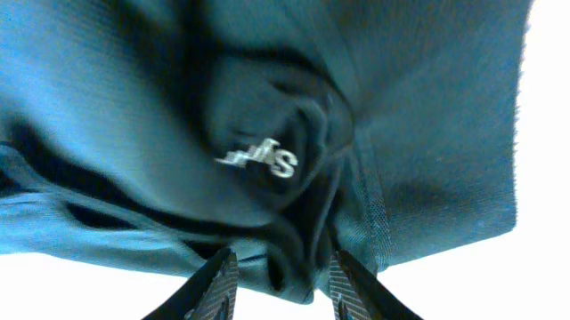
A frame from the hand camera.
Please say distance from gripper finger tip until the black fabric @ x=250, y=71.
about 2.7 in
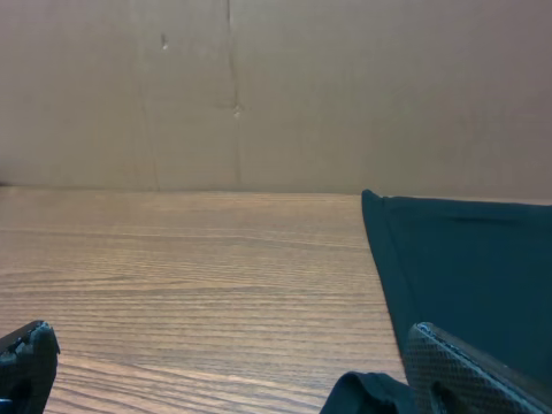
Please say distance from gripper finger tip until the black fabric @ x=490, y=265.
about 16.9 in
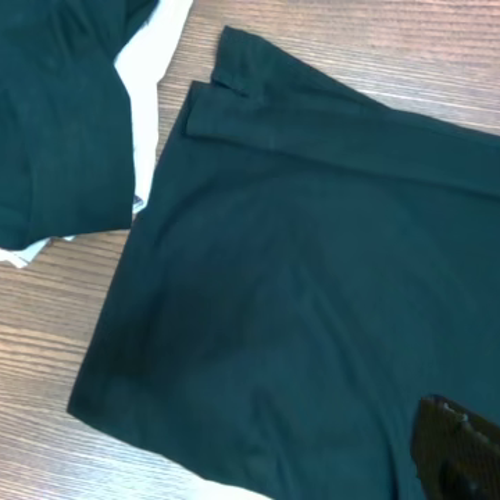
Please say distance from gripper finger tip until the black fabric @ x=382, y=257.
about 13.1 in
